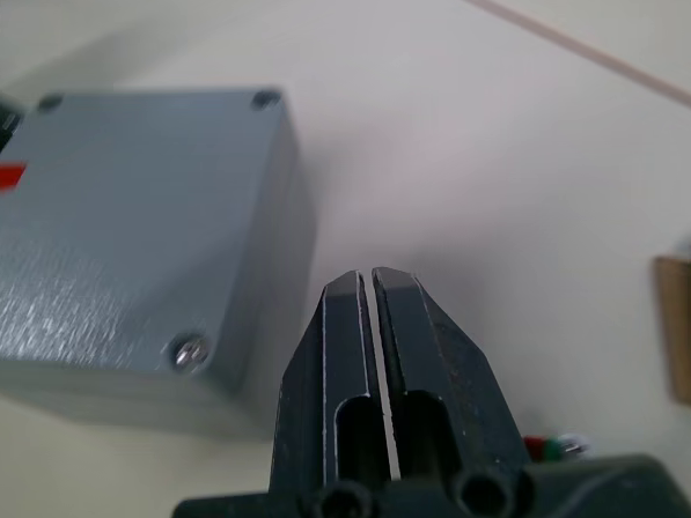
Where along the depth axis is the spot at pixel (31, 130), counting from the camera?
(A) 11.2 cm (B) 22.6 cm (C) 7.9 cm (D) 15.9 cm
A
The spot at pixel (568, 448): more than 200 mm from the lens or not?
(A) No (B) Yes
A
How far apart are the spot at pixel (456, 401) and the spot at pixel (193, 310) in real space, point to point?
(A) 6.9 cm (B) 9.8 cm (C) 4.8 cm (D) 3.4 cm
C
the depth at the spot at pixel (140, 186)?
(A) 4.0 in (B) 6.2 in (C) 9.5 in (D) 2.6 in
A
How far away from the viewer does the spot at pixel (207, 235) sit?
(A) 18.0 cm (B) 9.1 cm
B
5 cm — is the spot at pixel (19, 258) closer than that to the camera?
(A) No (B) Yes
A
